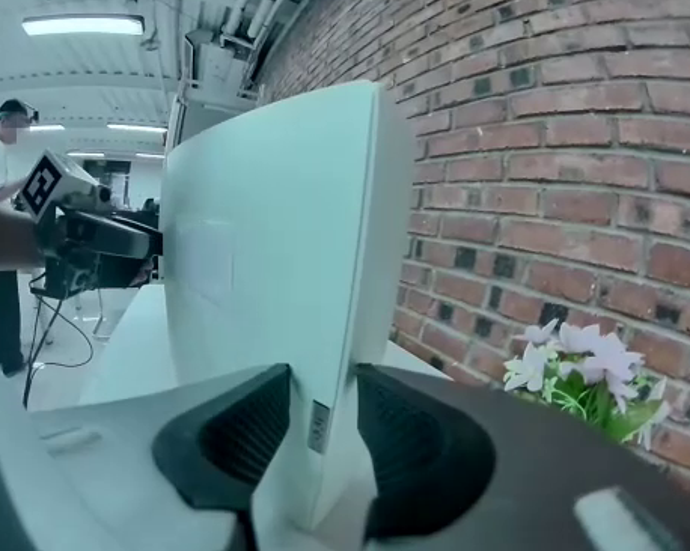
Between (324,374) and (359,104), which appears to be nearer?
(359,104)

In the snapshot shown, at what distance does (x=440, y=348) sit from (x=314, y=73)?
125.2 cm

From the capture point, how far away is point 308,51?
2.975 feet

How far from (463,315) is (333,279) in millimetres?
417

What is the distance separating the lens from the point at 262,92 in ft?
4.341

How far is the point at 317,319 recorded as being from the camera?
0.346ft

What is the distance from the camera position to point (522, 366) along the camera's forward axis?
0.788ft

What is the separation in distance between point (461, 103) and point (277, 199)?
510mm

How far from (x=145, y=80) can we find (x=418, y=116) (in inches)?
152.14

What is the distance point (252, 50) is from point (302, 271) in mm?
2462

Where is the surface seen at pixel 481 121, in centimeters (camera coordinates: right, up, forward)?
(27.5, 29.3, 36.0)

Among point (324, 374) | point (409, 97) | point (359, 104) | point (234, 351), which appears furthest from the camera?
point (409, 97)

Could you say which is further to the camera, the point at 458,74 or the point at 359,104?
the point at 458,74

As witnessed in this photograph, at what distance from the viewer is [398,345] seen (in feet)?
1.861

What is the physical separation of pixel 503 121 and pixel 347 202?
45.1 cm

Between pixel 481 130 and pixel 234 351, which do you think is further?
pixel 481 130

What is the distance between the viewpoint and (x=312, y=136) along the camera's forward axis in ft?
0.312

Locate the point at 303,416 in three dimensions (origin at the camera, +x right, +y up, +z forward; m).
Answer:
(-0.021, -0.077, 0.113)

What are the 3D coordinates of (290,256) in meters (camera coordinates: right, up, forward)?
(-0.026, 0.009, 0.106)

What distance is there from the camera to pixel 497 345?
377 millimetres

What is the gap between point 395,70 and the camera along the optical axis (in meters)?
0.502

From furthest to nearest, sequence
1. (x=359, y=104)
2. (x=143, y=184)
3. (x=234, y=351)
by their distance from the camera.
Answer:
(x=143, y=184) > (x=234, y=351) > (x=359, y=104)

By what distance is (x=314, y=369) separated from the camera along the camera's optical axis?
109mm
